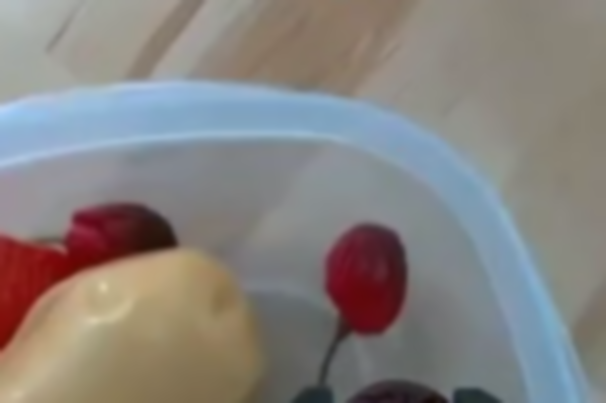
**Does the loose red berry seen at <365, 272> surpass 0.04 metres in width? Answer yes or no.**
No

